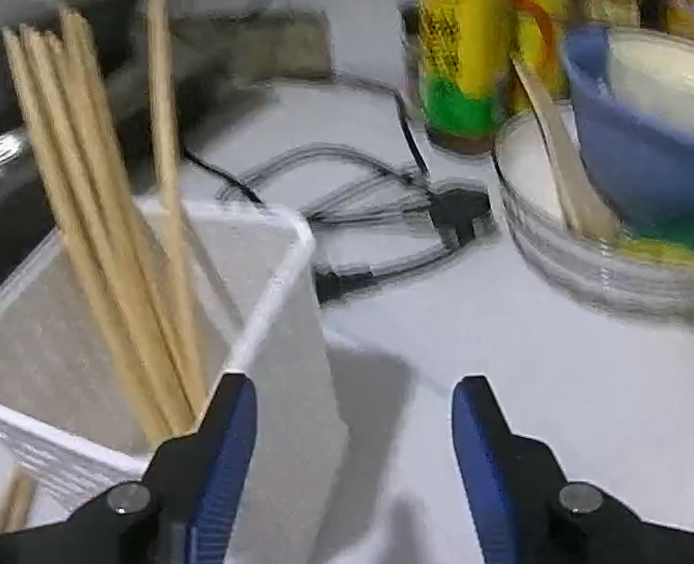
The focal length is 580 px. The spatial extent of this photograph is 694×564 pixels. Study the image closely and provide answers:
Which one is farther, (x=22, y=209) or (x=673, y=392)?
(x=22, y=209)

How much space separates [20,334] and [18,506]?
4.50 inches

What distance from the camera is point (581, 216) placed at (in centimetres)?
27.0

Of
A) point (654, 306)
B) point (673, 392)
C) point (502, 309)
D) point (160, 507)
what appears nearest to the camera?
point (160, 507)

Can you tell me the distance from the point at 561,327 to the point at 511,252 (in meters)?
0.068

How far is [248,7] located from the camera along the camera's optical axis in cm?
56.5

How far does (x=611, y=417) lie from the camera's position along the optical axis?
0.801 feet

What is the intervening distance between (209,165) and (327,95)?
0.520ft

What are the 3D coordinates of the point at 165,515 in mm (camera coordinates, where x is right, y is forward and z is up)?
(-27, 77, -35)

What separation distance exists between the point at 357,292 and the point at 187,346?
0.146 meters

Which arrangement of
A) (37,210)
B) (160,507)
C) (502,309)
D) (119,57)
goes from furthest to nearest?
1. (119,57)
2. (37,210)
3. (502,309)
4. (160,507)

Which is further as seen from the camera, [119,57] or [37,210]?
[119,57]

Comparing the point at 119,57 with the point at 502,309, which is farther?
the point at 119,57

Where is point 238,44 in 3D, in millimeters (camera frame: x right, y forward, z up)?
(-120, 580, 258)

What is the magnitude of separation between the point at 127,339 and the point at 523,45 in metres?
0.353

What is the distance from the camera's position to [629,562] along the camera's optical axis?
63 millimetres

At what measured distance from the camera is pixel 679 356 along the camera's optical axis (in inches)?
10.37

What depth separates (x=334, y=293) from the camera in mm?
319

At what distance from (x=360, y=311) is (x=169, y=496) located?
238 millimetres

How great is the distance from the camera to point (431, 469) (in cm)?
23.9

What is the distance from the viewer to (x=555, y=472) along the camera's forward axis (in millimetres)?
87

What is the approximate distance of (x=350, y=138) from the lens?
475 millimetres

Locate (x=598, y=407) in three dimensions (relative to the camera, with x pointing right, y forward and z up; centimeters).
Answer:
(11.9, 25.0, -6.1)
